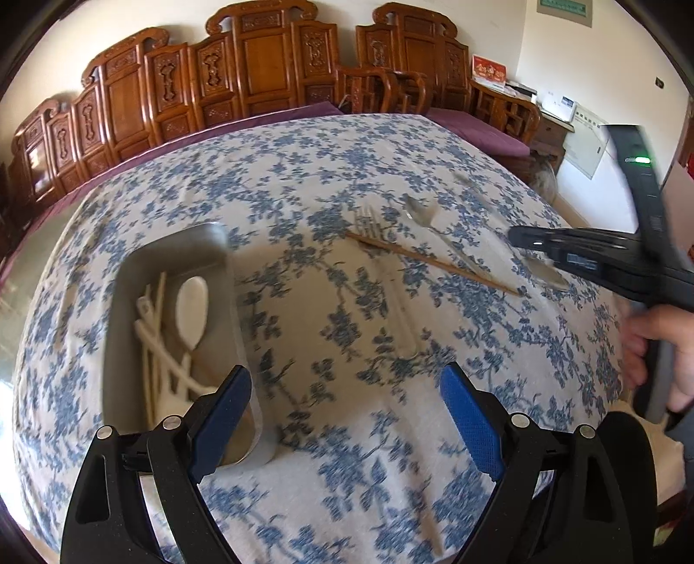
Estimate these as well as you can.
<question>What distance is the grey metal tray at <174, 256> from the camera at? No need to be exact. Use a full sentence.</question>
<answer>The grey metal tray at <174, 256> is at a depth of 230 millimetres.</answer>
<question>What distance is the spot at pixel <460, 190> from the camera at? No need to be exact. Use a full sentence.</question>
<answer>The spot at pixel <460, 190> is at a depth of 373 millimetres.</answer>
<question>What distance is the spot at pixel <516, 332> from the camera at? No need to be exact. Use a full sentence.</question>
<answer>The spot at pixel <516, 332> is at a depth of 222 millimetres.</answer>
<question>What distance is the spot at pixel <193, 231> from the camera at? No need to be exact. Use a full sentence.</question>
<answer>The spot at pixel <193, 231> is at a depth of 222 millimetres.</answer>
<question>What distance is the spot at pixel <518, 236> from the camera at? No need to be exact. Use a full sentence.</question>
<answer>The spot at pixel <518, 236> is at a depth of 197 millimetres.</answer>
